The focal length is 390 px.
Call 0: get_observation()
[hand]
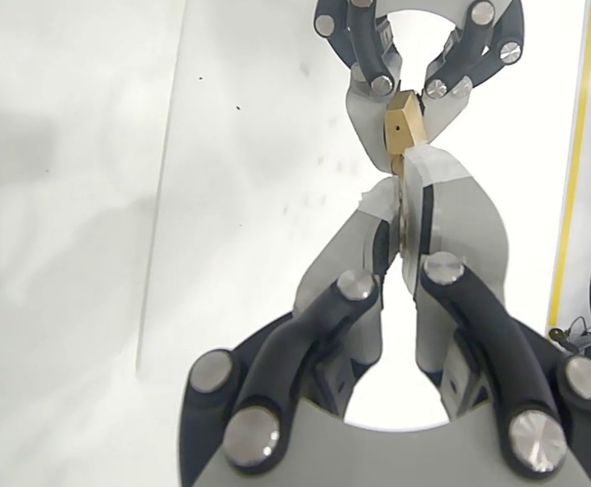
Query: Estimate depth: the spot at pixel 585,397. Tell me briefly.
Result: I'd say 6.3 centimetres.
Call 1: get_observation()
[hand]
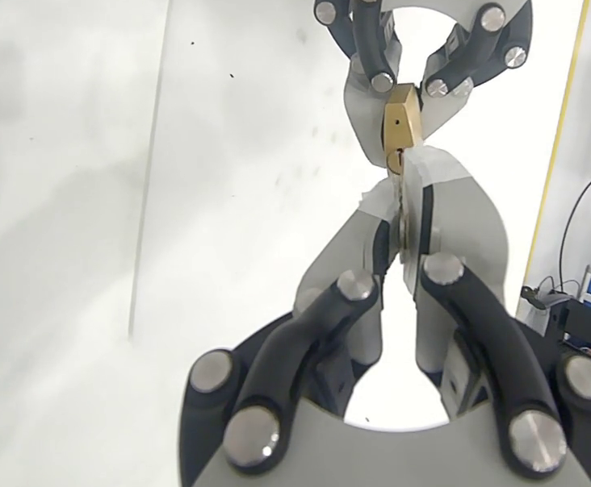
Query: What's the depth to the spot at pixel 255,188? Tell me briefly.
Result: It's roughly 26.3 centimetres from the lens.
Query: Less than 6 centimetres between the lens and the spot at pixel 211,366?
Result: no
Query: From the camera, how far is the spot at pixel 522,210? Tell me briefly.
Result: It's roughly 45.4 centimetres from the lens.
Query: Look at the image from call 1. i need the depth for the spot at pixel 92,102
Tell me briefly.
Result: Estimated at 20.8 centimetres.
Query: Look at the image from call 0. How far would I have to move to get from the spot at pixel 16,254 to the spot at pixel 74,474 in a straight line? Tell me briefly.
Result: It's about 13.4 centimetres.
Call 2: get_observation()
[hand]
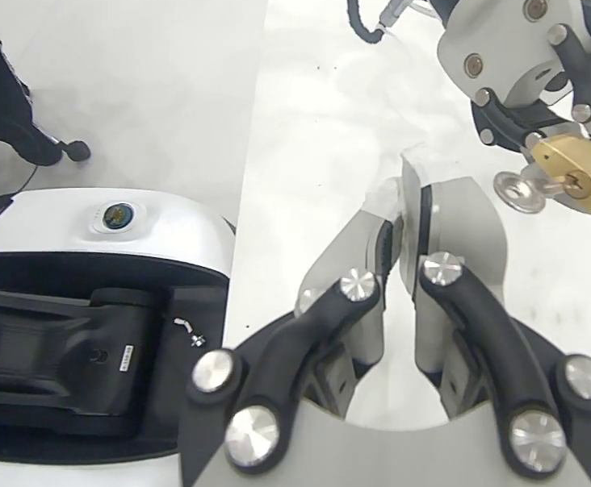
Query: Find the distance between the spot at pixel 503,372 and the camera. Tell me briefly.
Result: That's 6.8 centimetres.
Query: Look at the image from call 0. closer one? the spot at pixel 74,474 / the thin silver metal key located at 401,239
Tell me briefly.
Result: The closer one is the thin silver metal key located at 401,239.
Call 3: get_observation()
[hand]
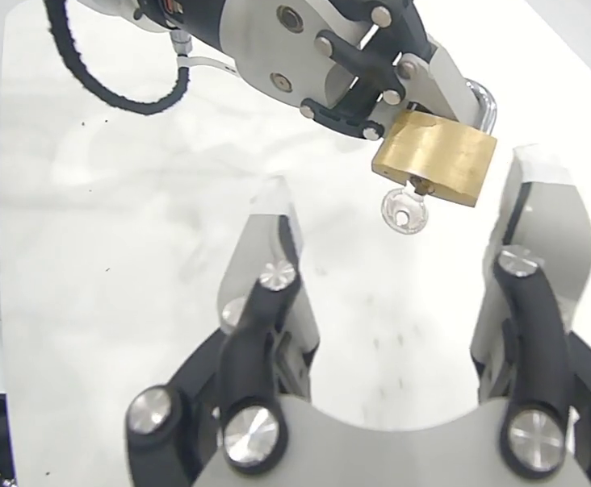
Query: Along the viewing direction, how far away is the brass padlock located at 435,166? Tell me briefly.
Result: Roughly 15.2 centimetres.
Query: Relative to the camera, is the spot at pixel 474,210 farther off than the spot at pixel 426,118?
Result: yes
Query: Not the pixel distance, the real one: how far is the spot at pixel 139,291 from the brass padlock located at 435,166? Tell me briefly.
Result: Around 23.4 centimetres, point to point.
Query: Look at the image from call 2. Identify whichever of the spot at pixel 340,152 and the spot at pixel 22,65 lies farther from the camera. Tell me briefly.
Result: The spot at pixel 22,65 is more distant.
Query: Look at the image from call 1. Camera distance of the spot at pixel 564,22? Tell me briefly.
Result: Looks like 36.8 centimetres.
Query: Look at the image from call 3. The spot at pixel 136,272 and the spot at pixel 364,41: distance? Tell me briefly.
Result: Looks like 23.9 centimetres.
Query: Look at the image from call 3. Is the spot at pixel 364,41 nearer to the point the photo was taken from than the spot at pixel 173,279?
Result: yes
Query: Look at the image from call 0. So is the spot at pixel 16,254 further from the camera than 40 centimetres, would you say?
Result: no
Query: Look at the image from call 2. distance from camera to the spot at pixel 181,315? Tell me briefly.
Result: Its depth is about 78.0 centimetres.
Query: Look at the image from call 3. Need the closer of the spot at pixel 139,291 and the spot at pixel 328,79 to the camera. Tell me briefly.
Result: The spot at pixel 328,79.
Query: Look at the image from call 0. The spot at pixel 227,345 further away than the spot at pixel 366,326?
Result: yes
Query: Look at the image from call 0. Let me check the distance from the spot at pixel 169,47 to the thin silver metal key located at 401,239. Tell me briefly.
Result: They're about 18.3 centimetres apart.
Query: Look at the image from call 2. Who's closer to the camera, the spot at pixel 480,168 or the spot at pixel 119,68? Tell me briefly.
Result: The spot at pixel 480,168 is closest.
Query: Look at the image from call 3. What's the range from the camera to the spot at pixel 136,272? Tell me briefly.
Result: 31.0 centimetres.
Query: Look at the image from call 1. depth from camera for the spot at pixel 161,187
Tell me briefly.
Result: Roughly 23.7 centimetres from the viewpoint.
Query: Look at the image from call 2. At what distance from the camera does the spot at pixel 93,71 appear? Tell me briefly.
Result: Close to 192.3 centimetres.
